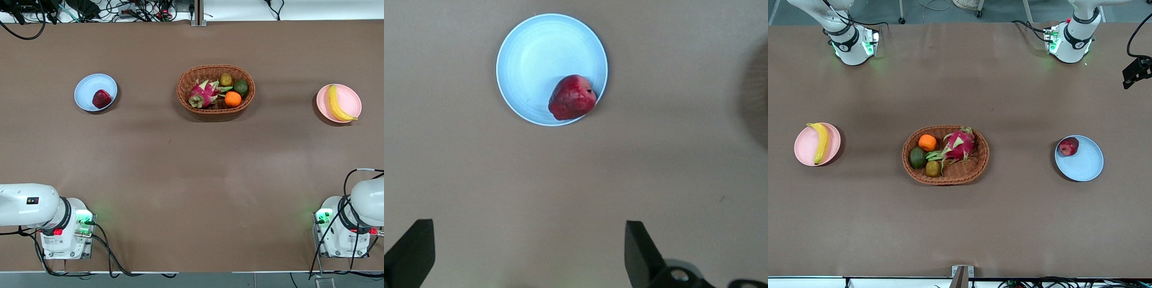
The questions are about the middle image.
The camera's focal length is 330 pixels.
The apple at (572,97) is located 0.391 m from the end effector's fingertips.
